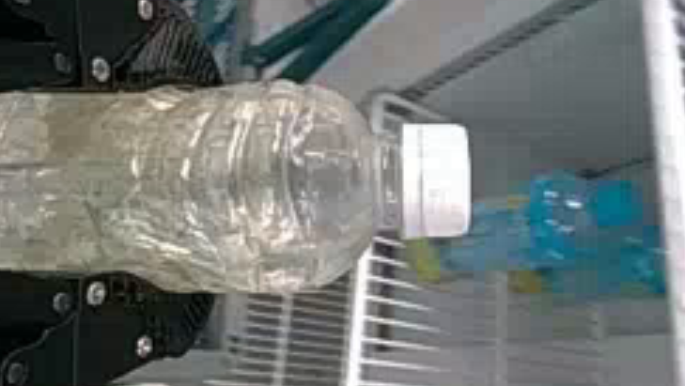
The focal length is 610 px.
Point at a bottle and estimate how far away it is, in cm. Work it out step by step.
Location: (224, 187)
Opposite edges: (188, 91), (188, 291)
Apparent size = 291 - 91 = 200 px
True size ~ 4.9 cm
Depth = focal length * true size / apparent size = 610 * 4.9 / 200 = 14.9 cm
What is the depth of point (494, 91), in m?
0.575
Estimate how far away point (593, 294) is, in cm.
54.5
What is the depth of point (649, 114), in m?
0.591
